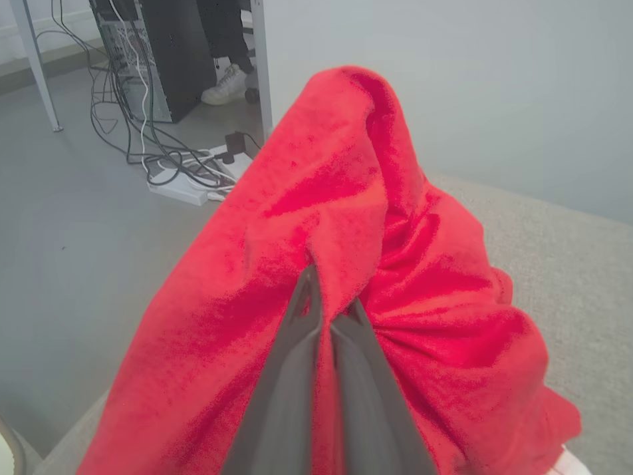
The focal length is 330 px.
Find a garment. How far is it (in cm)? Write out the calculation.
Position in the image: (216, 24)
Edge pixels: (207, 38), (242, 30)
Size in the image = √((242 − 207)² + (38 − 30)²) = 36 px
Physical size ≈ 17.7 cm
Distance = focal length × physical size ÷ size in the image = 330 × 17.7 ÷ 36 = 162.2 cm
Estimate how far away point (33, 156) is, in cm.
119.6
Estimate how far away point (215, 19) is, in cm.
151.3
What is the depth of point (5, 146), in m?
1.223
